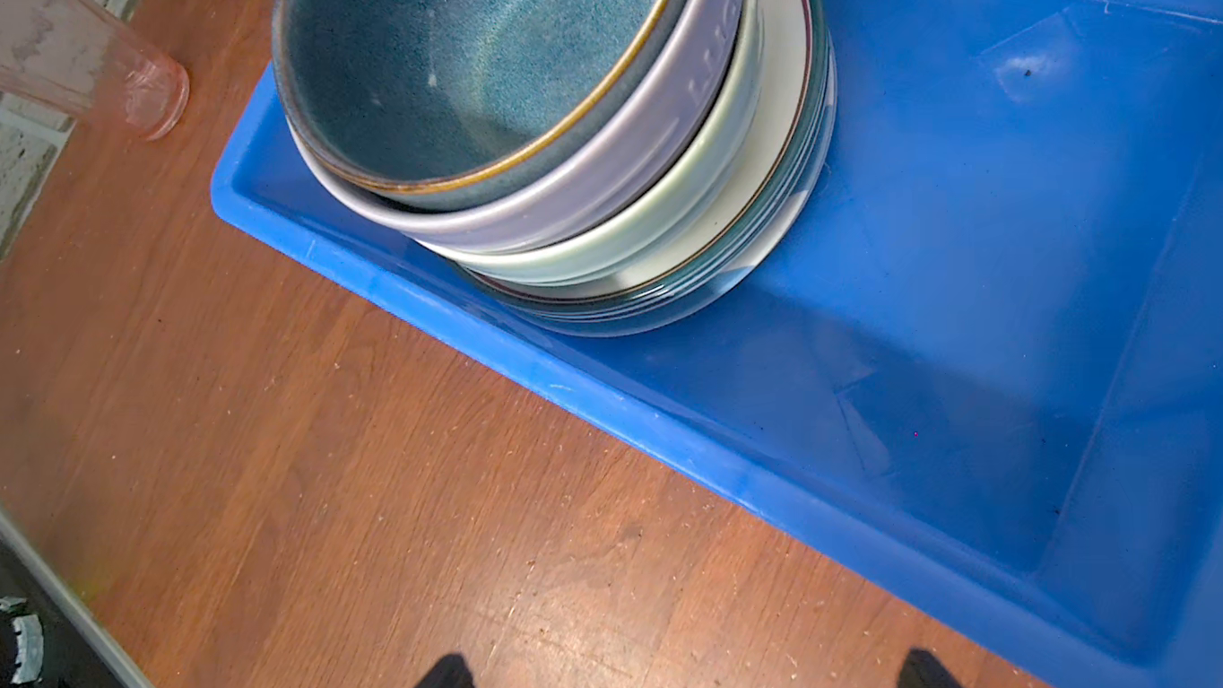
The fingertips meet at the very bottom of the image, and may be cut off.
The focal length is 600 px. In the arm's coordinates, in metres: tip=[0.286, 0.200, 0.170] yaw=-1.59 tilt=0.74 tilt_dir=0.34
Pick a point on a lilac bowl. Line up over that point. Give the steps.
Lilac bowl: at (675, 125)
Going straight down, the gripper lands at: (798, 562)
Gap right in the picture ≈ -0.014 m
Gap up in the picture ≈ 0.120 m
Picture right, in the arm's axes = (cos(yaw), sin(yaw)) = (cos(-1.59), sin(-1.59)) = (-0.019, -1.000)
Picture up, in the arm's axes = (-sin(yaw), cos(yaw)) = (1.000, -0.019)
Move = gap right × picture right + gap up × picture up = -0.014 × (-0.019, -1.000) + 0.120 × (1.000, -0.019) = (0.120, 0.012) m
Target = tip + move = (0.286, 0.200) + (0.120, 0.012) = (0.406, 0.212) m
Distance to move = √(0.120² + 0.012²) = 0.121 m
Lined up before moving (within 0.02 m)? 0.121 ≥ 0.02, so no
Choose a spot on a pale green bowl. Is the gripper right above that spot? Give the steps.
Pale green bowl: at (696, 208)
Going straight down, the gripper lands at: (798, 562)
Gap right in the picture ≈ -0.020 m
Gap up in the picture ≈ 0.114 m
Picture right, in the arm's axes = (cos(yaw), sin(yaw)) = (cos(-1.59), sin(-1.59)) = (-0.019, -1.000)
Picture up, in the arm's axes = (-sin(yaw), cos(yaw)) = (1.000, -0.019)
Move = gap right × picture right + gap up × picture up = -0.020 × (-0.019, -1.000) + 0.114 × (1.000, -0.019) = (0.114, 0.018) m
Target = tip + move = (0.286, 0.200) + (0.114, 0.018) = (0.400, 0.218) m
Distance to move = √(0.114² + 0.018²) = 0.115 m
Lined up (within 0.02 m)? 0.115 ≥ 0.02, so no
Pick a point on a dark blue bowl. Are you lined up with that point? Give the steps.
Dark blue bowl: at (472, 4)
Going straight down, the gripper lands at: (798, 562)
Gap right in the picture ≈ -0.104 m
Gap up in the picture ≈ 0.198 m
Picture right, in the arm's axes = (cos(yaw), sin(yaw)) = (cos(-1.59), sin(-1.59)) = (-0.019, -1.000)
Picture up, in the arm's axes = (-sin(yaw), cos(yaw)) = (1.000, -0.019)
Move = gap right × picture right + gap up × picture up = -0.104 × (-0.019, -1.000) + 0.198 × (1.000, -0.019) = (0.200, 0.100) m
Target = tip + move = (0.286, 0.200) + (0.200, 0.100) = (0.486, 0.300) m
Distance to move = √(0.200² + 0.100²) = 0.224 m
Lined up (within 0.02 m)? 0.224 ≥ 0.02, so no
